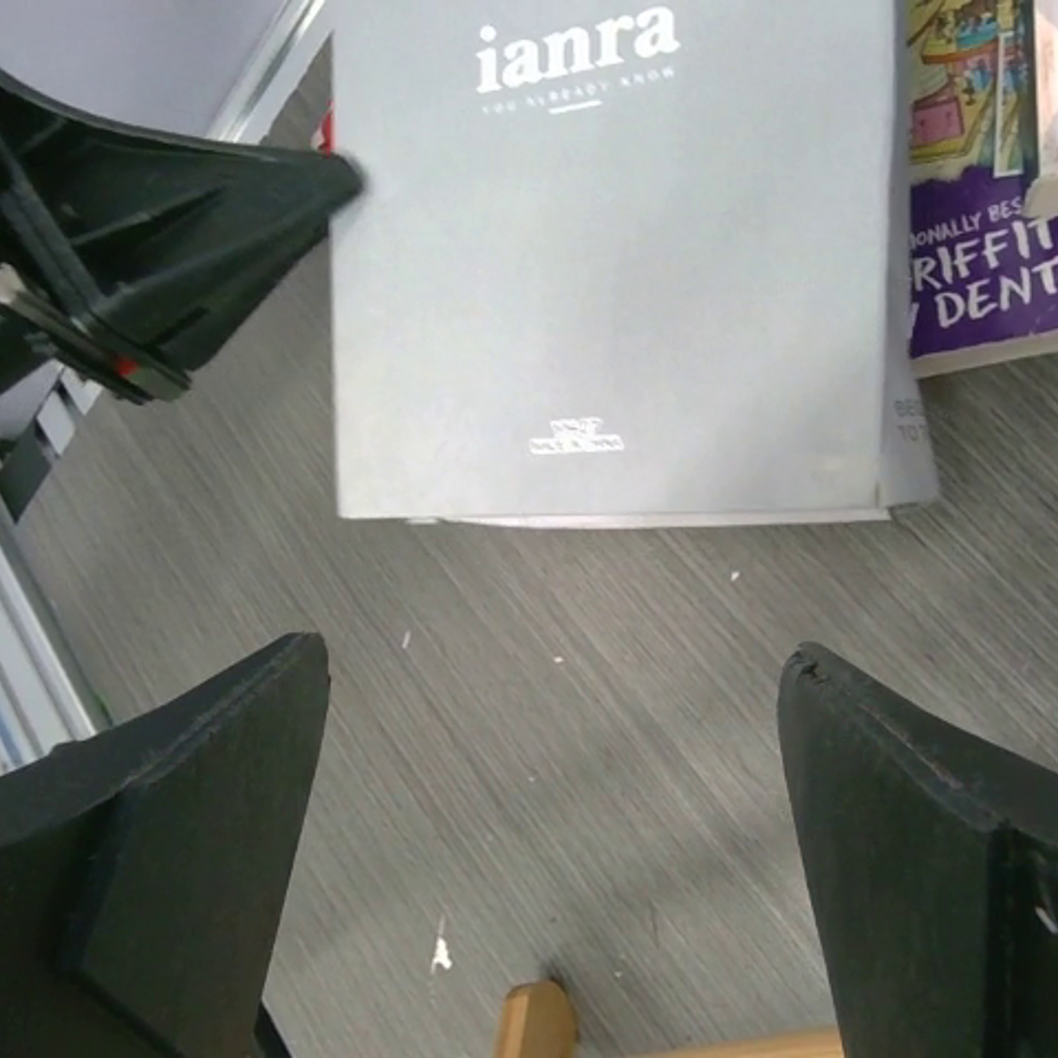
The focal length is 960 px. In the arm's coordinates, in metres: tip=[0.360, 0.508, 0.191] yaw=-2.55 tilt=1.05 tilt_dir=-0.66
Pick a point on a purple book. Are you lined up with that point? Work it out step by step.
Purple book: at (1034, 285)
Where the gripper would land if lowered vertically: (815, 641)
Error right in the picture ≈ 0.068 m
Error up in the picture ≈ 0.092 m
Picture right, in the arm's axes = (cos(yaw), sin(yaw)) = (cos(-2.55), sin(-2.55)) = (-0.830, -0.558)
Picture up, in the arm's axes = (-sin(yaw), cos(yaw)) = (0.558, -0.830)
Move = error right * picture right + error up * picture up = 0.068 * (-0.830, -0.558) + 0.092 * (0.558, -0.830) = (-0.005, -0.114) m
Goal = tip + move = (0.360, 0.508) + (-0.005, -0.114) = (0.355, 0.394) m
Distance to move = sqrt((-0.005)^2 + (-0.114)^2) = 0.114 m
Lined up (within 0.02 m)? 0.114 >= 0.02, so no
